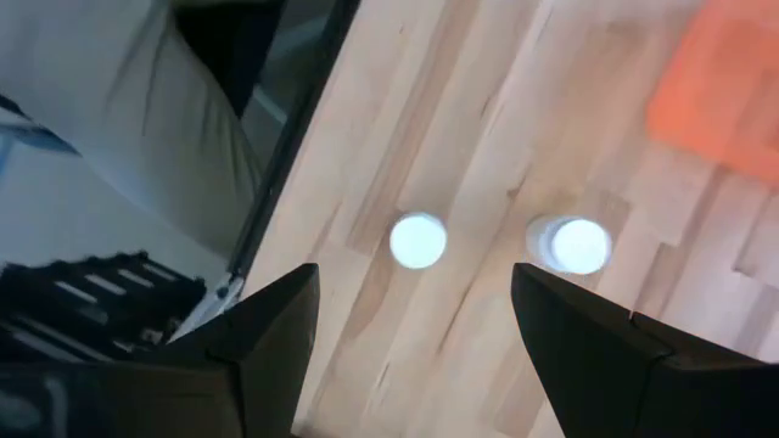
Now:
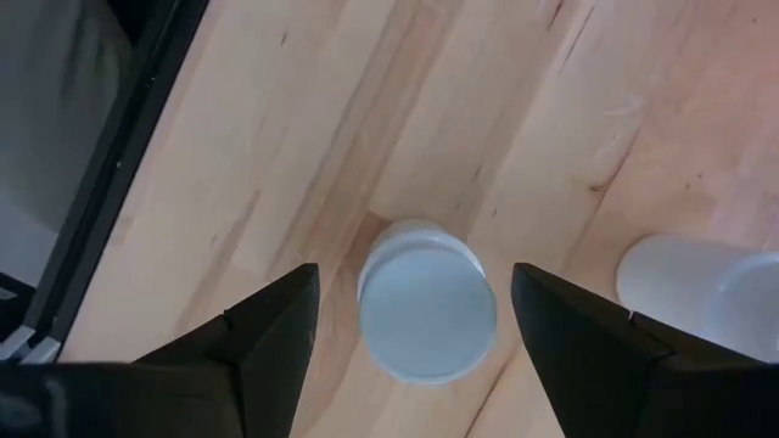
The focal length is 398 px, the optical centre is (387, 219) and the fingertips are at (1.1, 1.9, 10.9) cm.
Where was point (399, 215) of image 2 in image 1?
[411, 209]
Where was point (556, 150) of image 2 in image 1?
[490, 173]
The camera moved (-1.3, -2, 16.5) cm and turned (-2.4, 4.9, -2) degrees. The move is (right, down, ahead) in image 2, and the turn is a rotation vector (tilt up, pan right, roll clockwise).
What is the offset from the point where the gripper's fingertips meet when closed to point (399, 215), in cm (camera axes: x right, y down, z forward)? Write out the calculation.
In image 1: (411, 209)
Lens distortion: small
With the camera's turn undone = (411, 209) rotated by (2.4, -4.9, 2) degrees = (378, 193)
Parallax in y = 193 - 215 = -22 px
Pixels from centre = 193 - 219 = -26 px
Depth = (focal length × move down - pixels from centre × move ahead) / parallax = (398 × (-2) - (-26) × 16.5) / (-22) = (-796 - (-429)) / (-22) = -367 / (-22) = 16.7 cm
Right of the camera = (x - centre x) × depth / focal length = (399 - 387) × 16.7 / 398 = 0.5 cm
Down from the camera = (y - centre y) × depth / focal length = (215 - 219) × 16.7 / 398 = -0.2 cm
From the fingertips = (right, down, depth) - fingertips = (0.5, -0.2, 16.7) - (1.1, 1.9, 10.9) = (-0.6, -2.1, 5.8) cm
Is that point where the fingertips would close? no
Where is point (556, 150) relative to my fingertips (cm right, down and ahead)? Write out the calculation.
In image 1: (490, 173)
Lens distortion: small
With the camera's turn undone = (490, 173) rotated by (2.4, -4.9, 2) degrees = (457, 160)
Parallax in x = 457 - 556 = -99 px
Pixels from centre = 457 - 387 = 70 px
Depth = (focal length × move right - pixels from centre × move ahead) / parallax = (398 × (-1.3) - 70 × 16.5) / (-99) = (-517.4 - 1155) / (-99) = -1672.4 / (-99) = 16.9 cm
Right of the camera = (x - centre x) × depth / focal length = (556 - 387) × 16.9 / 398 = 7.2 cm
Down from the camera = (y - centre y) × depth / focal length = (150 - 219) × 16.9 / 398 = -2.9 cm
From the fingertips = (right, down, depth) - fingertips = (7.2, -2.9, 16.9) - (1.1, 1.9, 10.9) = (6.1, -4.8, 6.0) cm
Is that point where the fingertips would close? no
